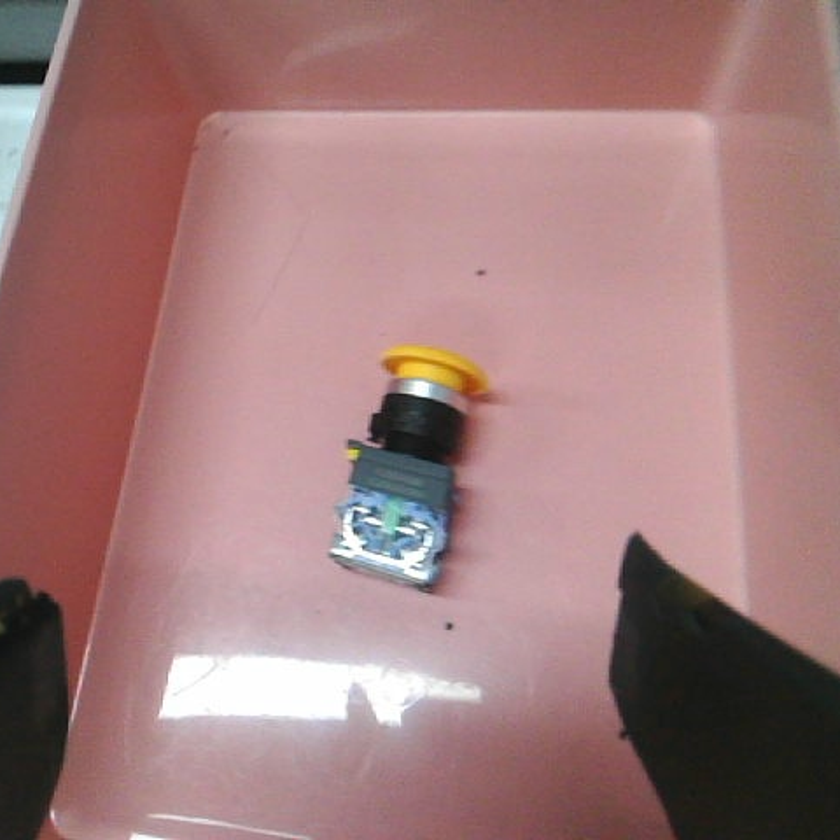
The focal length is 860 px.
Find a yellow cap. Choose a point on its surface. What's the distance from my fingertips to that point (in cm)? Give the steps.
Where the fingertips would meet: pixel (336, 636), depth: about 11.7 cm
Yellow cap: pixel (438, 366), depth: about 29.0 cm
Forward = object depth - fingertip depth = 29.0 - 11.7 = 17.3 cm
Right of the fingertips: about 3.9 cm
Down from the fingertips: about -4.3 cm
Straight-line distance = sqrt(forward^2 + right^2 + down^2) = sqrt(17.3^2 + 3.9^2 + (-4.3)^2) = 18.2 cm
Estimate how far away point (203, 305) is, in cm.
34.9
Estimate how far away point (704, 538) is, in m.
0.287
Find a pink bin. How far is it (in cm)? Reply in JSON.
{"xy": [590, 196], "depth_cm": 34.2}
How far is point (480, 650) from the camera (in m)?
0.283
